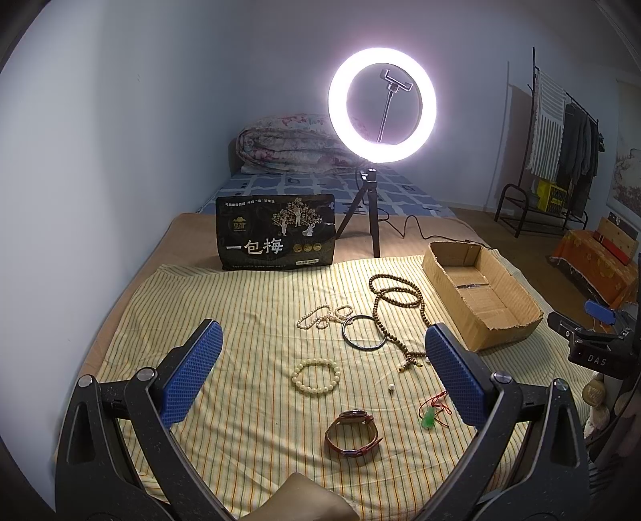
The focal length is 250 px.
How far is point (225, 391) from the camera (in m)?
0.263
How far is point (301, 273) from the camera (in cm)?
49.2
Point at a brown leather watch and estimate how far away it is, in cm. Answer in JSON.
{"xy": [350, 417], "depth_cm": 23.6}
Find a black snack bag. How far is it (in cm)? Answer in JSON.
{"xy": [261, 232], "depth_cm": 46.8}
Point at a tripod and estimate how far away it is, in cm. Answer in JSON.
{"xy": [368, 176], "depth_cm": 52.6}
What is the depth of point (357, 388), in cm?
28.4
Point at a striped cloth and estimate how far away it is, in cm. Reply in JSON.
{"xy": [250, 431], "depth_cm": 22.1}
